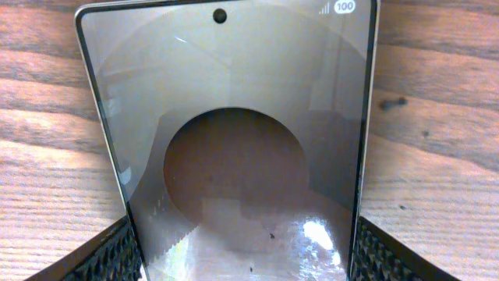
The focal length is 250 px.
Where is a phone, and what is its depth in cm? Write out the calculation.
Position in the image: (231, 80)
Opposite edges: (106, 140), (366, 140)
Apparent size = 366 − 106 = 260 px
Physical size ≈ 8.7 cm
Depth = focal length × physical size ÷ apparent size = 250 × 8.7 ÷ 260 = 8.4 cm
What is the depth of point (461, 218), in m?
0.10
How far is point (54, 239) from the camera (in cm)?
10.1
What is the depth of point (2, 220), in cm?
9.8
